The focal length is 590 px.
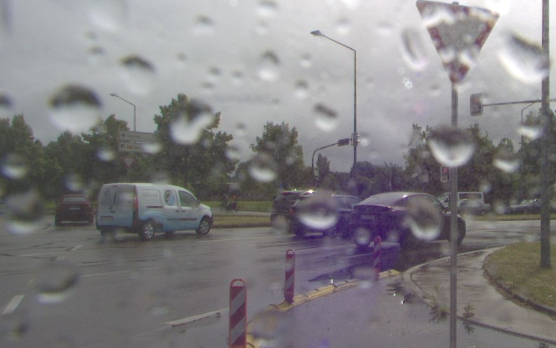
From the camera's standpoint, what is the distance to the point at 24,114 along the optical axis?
211 feet

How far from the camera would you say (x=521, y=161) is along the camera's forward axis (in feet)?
166

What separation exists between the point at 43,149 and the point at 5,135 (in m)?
3.57

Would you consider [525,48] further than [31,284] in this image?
No

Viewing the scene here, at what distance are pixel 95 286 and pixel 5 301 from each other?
1663 mm

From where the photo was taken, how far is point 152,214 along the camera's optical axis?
65.2 feet

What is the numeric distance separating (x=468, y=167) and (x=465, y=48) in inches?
1887

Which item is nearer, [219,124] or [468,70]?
[468,70]

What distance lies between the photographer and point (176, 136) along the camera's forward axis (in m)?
52.5

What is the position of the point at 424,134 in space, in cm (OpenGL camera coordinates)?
(1406, 368, -5482)

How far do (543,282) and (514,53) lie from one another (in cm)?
541

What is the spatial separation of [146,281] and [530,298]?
21.2ft

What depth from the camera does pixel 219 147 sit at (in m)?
54.5

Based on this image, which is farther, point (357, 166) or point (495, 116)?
point (357, 166)

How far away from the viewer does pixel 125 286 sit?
33.1 feet

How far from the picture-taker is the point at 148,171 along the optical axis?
55613 millimetres

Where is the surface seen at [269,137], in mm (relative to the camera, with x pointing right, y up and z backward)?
(-1006, 4726, -81043)

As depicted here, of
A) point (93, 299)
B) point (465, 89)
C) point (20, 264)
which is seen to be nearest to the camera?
point (465, 89)

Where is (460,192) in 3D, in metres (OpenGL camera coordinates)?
(18.45, -1.76, -57.01)

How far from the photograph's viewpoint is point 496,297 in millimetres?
8468

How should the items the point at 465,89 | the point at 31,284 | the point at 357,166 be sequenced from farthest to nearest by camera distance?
the point at 357,166, the point at 31,284, the point at 465,89

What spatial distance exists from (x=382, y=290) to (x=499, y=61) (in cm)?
543

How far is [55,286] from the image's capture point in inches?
401
